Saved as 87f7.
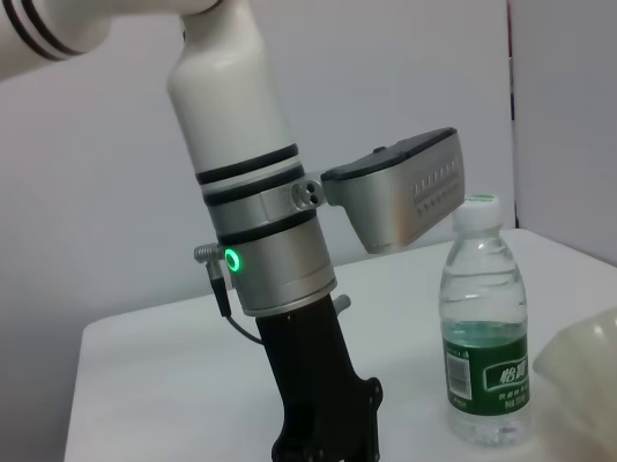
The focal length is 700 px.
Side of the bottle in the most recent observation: right.
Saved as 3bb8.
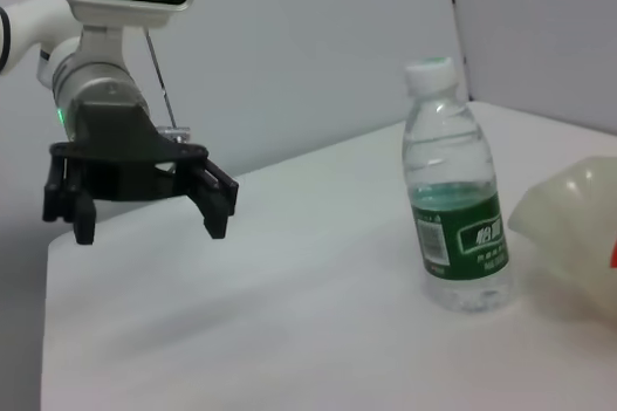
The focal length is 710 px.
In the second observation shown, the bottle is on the right.
